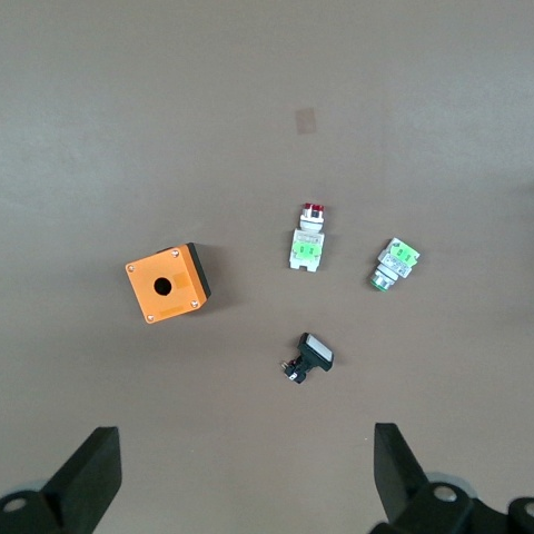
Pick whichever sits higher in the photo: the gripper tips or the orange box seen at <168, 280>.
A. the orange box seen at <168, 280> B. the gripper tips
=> A
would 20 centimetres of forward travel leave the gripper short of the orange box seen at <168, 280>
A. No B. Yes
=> B
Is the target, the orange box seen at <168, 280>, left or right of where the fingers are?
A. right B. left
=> B
